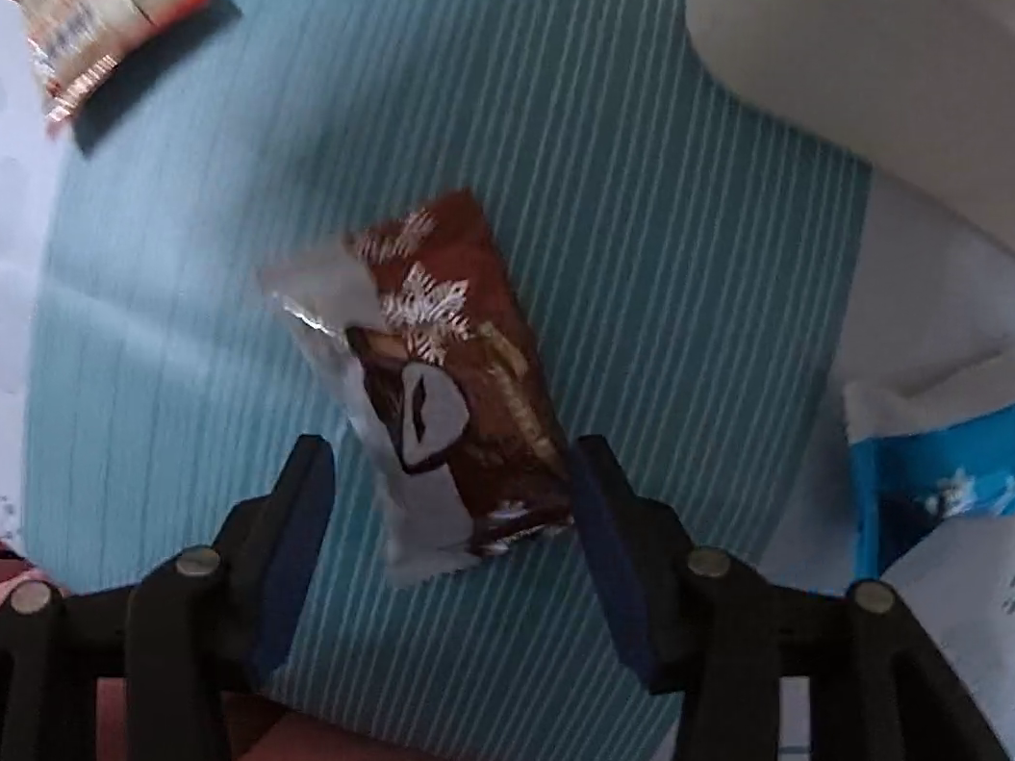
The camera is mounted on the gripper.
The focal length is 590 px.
Query: If every pixel's x is replaced by image width minus x, does the shiny blue snack packet at (942, 451) then sit to the left or right of the brown snack packet at (408, 321)?
Result: left
Query: Sweeping the brown snack packet at (408, 321) closer to the shiny blue snack packet at (942, 451): fingers go on which side of the brown snack packet at (408, 321), left or right, in the camera view?
Result: left
